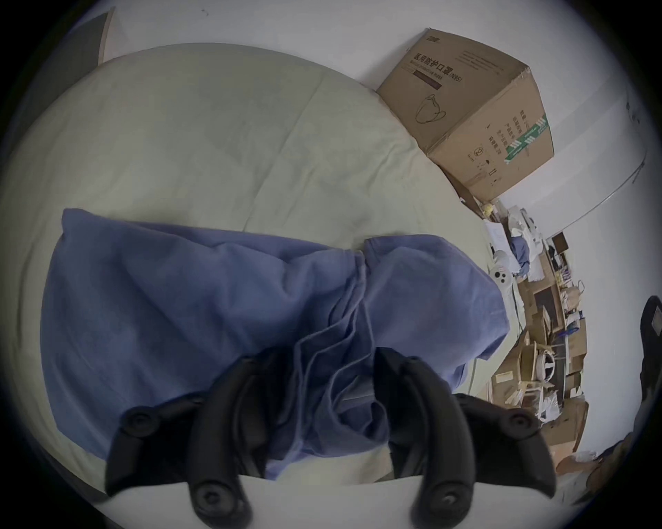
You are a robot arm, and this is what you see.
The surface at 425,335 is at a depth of 145 mm.
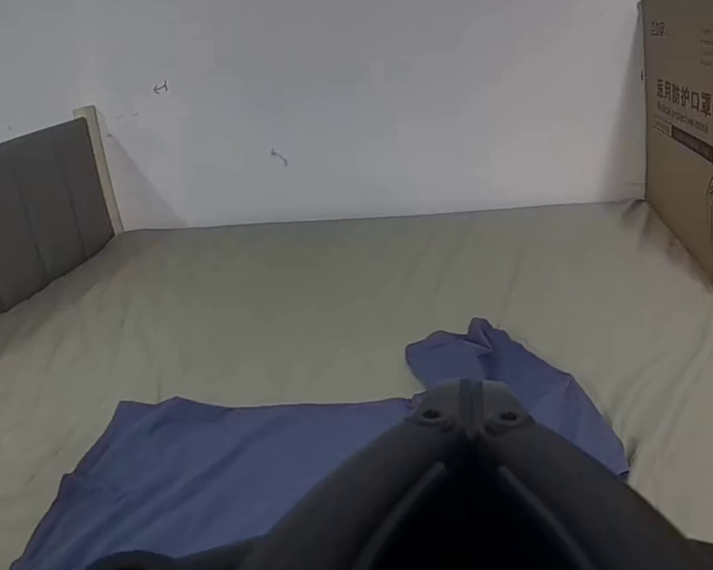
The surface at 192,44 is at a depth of 1167 mm.
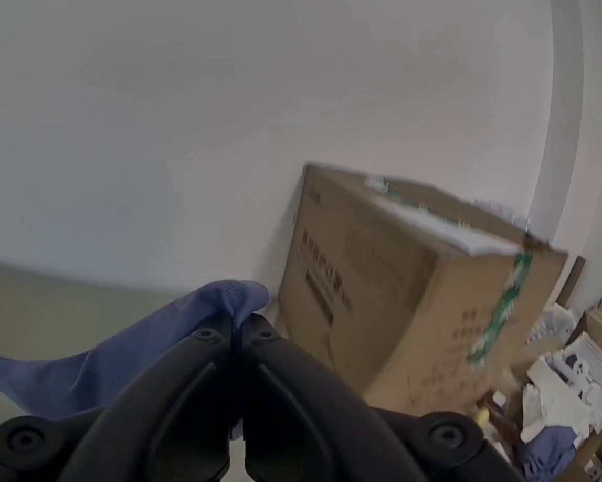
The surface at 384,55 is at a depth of 823 mm.
